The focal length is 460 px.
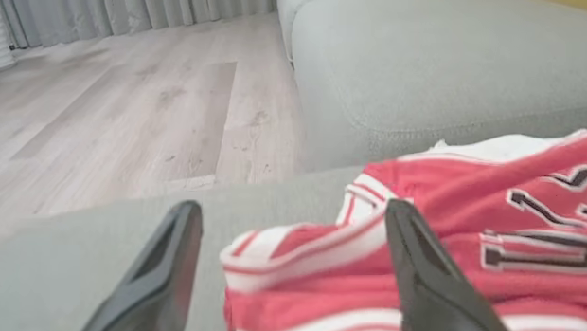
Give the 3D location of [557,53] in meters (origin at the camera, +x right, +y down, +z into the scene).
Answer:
(0.358, -0.152, 0.628)

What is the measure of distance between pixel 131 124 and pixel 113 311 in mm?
1687

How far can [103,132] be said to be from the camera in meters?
1.621

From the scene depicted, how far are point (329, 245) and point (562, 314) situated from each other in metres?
0.110

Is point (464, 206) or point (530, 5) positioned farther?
point (530, 5)

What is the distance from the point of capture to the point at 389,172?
1.093 ft

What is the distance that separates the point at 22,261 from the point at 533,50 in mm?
659

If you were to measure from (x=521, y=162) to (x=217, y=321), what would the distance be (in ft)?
0.698

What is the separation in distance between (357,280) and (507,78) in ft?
1.500

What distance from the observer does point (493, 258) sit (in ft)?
0.773

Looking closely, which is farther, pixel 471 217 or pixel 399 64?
pixel 399 64

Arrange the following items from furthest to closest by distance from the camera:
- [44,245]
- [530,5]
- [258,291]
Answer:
[530,5] > [44,245] > [258,291]

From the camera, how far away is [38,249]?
35.3cm

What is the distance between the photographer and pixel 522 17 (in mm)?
853

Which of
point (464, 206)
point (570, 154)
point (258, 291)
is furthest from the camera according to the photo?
point (570, 154)

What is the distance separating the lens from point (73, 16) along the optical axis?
339.5 cm

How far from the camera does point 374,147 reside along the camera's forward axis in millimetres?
557

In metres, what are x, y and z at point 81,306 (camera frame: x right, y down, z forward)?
(-0.129, 0.086, 0.275)

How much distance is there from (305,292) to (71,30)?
3.754 metres

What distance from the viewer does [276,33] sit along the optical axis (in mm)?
2715

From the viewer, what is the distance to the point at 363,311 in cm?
21.5

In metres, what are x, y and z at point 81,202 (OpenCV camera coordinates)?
(-0.549, 0.096, 1.189)
